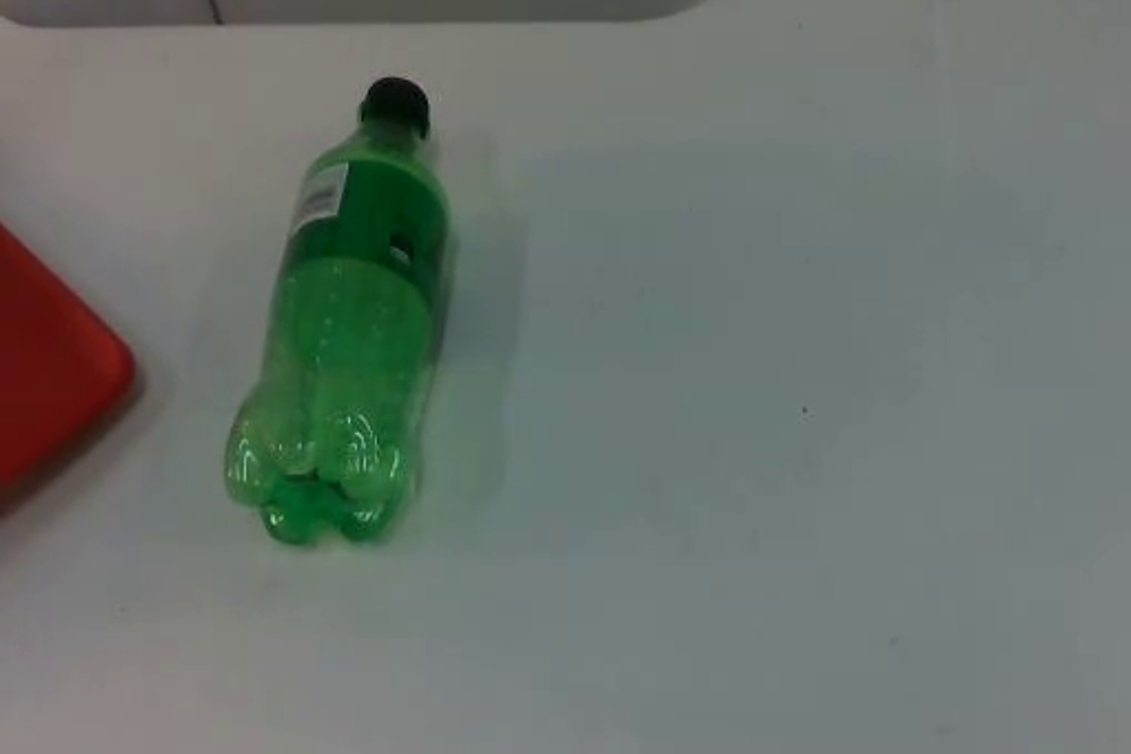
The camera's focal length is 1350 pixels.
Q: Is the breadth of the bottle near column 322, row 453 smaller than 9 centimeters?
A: yep
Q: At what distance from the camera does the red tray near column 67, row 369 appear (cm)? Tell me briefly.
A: 55.0 centimeters.
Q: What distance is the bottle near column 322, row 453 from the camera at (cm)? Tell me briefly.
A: That's 46.5 centimeters.
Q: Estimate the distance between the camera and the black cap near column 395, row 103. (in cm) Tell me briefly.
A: Somewhere near 59.8 centimeters.
